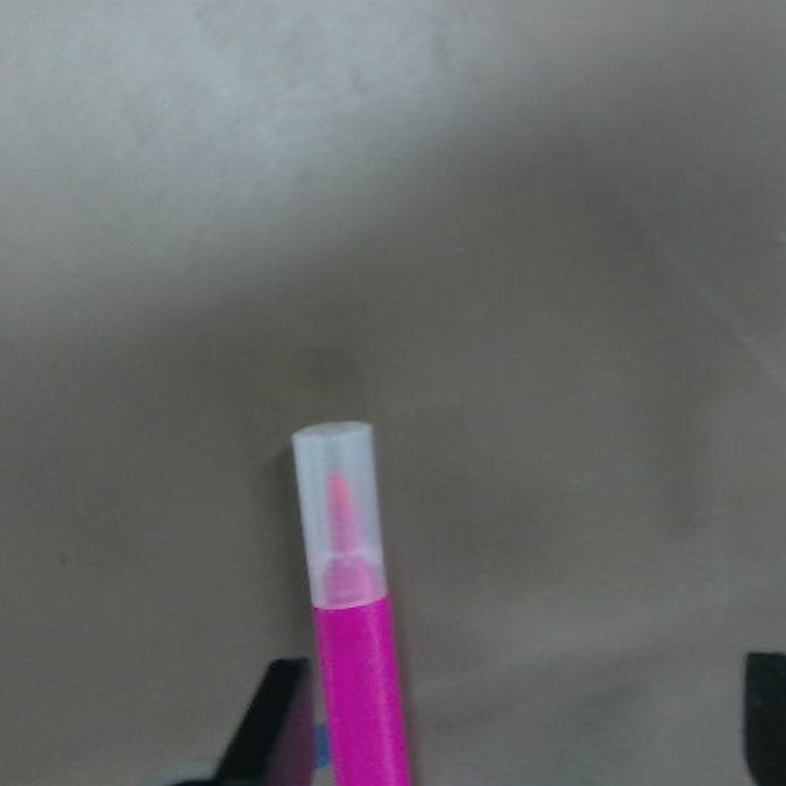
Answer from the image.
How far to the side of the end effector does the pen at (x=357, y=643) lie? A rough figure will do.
left by 4 centimetres
